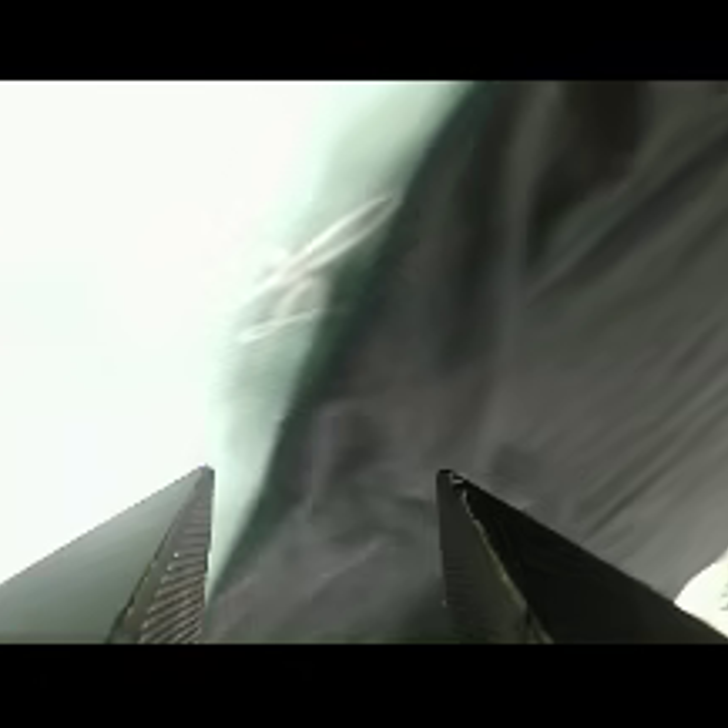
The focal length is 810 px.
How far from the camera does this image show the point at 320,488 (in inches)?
9.69

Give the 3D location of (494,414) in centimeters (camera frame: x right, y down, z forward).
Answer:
(4.5, 1.7, 27.8)

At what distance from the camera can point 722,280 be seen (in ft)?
1.017

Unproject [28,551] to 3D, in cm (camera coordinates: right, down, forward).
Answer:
(-8.0, 4.5, 19.0)

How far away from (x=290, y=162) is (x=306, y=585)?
172 mm

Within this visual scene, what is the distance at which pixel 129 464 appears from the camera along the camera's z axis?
190mm

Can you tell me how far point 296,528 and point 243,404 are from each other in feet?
0.227

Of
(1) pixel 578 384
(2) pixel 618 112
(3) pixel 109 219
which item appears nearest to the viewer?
(3) pixel 109 219

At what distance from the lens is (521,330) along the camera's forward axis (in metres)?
0.252

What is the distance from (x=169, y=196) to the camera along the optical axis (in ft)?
0.486

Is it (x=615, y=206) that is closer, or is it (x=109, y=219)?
(x=109, y=219)

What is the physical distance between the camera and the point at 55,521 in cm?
18.8

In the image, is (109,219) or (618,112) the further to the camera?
(618,112)

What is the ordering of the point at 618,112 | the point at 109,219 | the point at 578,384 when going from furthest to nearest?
the point at 578,384 > the point at 618,112 > the point at 109,219

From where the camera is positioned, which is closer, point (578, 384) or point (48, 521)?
point (48, 521)

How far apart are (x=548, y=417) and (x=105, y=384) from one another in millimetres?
183

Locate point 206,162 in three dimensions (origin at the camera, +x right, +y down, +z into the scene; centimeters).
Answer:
(-2.9, -3.7, 14.8)

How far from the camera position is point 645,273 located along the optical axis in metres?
0.273

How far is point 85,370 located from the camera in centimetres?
16.4

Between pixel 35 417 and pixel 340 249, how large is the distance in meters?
0.075

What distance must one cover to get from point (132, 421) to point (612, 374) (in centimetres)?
19.6

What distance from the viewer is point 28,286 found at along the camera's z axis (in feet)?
0.472

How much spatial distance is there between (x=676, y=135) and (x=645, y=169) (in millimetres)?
12
